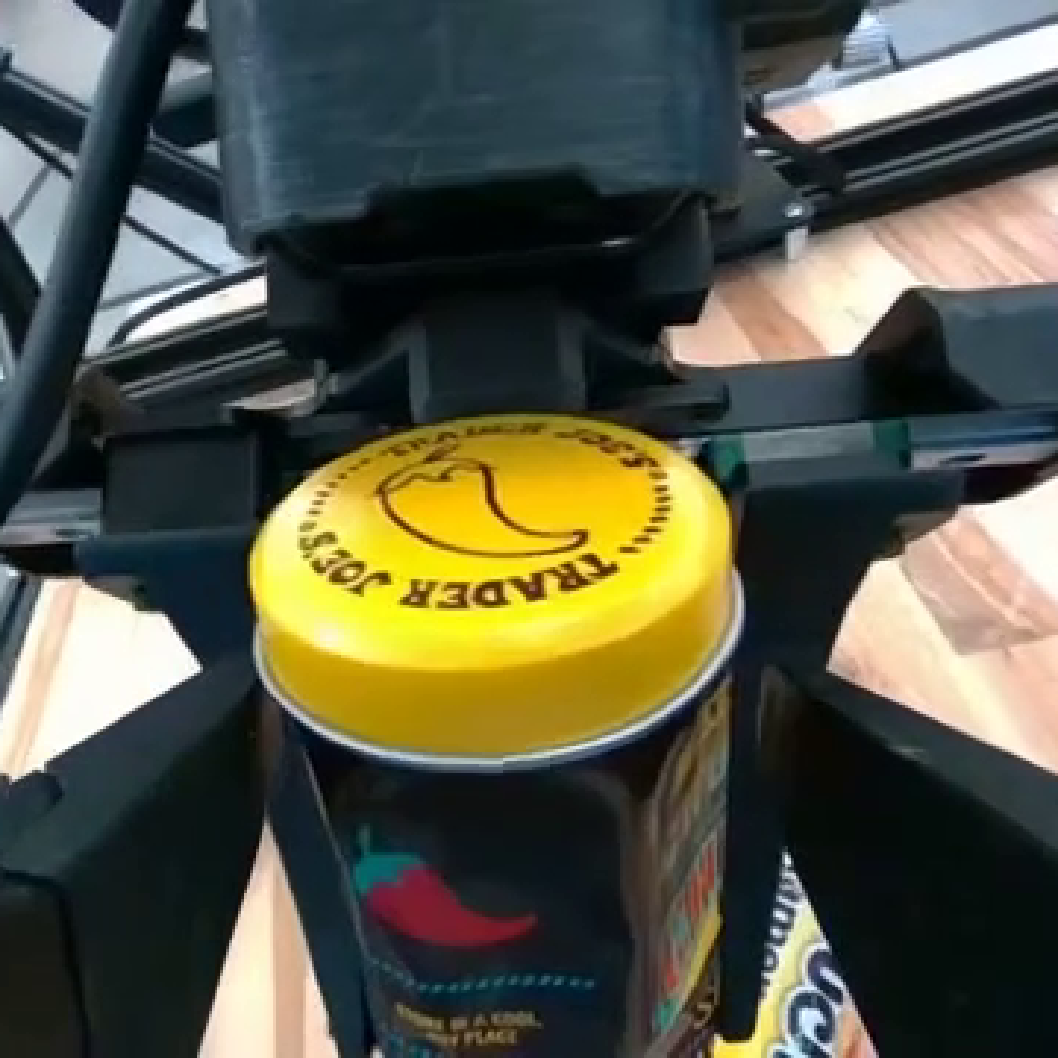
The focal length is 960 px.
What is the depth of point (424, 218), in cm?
9.4
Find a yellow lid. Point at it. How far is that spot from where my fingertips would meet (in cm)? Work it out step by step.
Where the fingertips would meet: at (525, 694), depth ≈ 10.9 cm
Yellow lid: at (495, 559), depth ≈ 8.7 cm
Ahead = object depth - fingertip depth = 8.7 - 10.9 = -2.2 cm
Right of the fingertips ≈ -0.5 cm
Down from the fingertips ≈ -1.6 cm
Distance = √(ahead² + right² + down²) = √((-2.2)² + (-0.5)² + (-1.6)²) = 2.8 cm
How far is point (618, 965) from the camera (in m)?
0.100
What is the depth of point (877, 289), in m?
0.468
